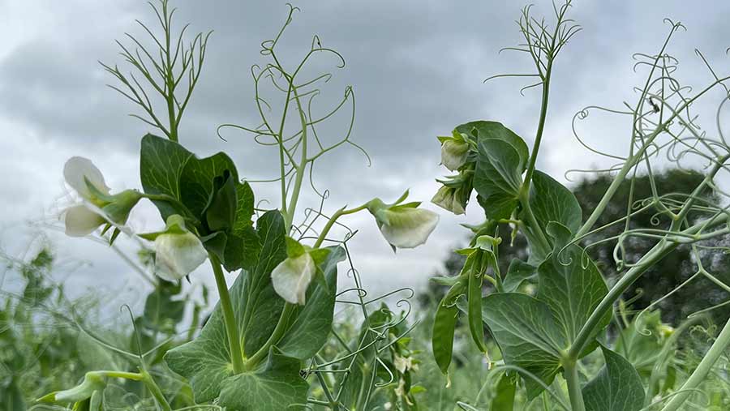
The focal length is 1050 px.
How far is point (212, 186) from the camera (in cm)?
42.5
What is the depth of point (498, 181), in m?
0.512
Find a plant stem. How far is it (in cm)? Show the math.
Location: (228, 316)
Edges: (212, 253), (240, 372)
Apparent size = √((240 - 212)² + (372 - 253)²) = 122 px
Real size ≈ 5.3 cm
Depth = focal length × real size / apparent size = 1050 × 5.3 / 122 = 45.6 cm
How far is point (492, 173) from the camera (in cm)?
51.1
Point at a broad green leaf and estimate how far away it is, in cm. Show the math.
Location: (260, 283)
Edges: (251, 354), (275, 210)
Apparent size = √((275 - 251)² + (354 - 210)²) = 146 px
Real size ≈ 6.7 cm
Depth = focal length × real size / apparent size = 1050 × 6.7 / 146 = 48.2 cm
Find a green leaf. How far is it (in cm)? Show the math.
Location: (247, 314)
Edges: (195, 400), (283, 220)
Apparent size = √((283 - 195)² + (400 - 220)²) = 200 px
Real size ≈ 9.2 cm
Depth = focal length × real size / apparent size = 1050 × 9.2 / 200 = 48.3 cm
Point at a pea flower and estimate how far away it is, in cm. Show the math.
Location: (94, 199)
Edges: (67, 160), (113, 224)
Apparent size = √((113 - 67)² + (224 - 160)²) = 79 px
Real size ≈ 3.2 cm
Depth = focal length × real size / apparent size = 1050 × 3.2 / 79 = 42.5 cm
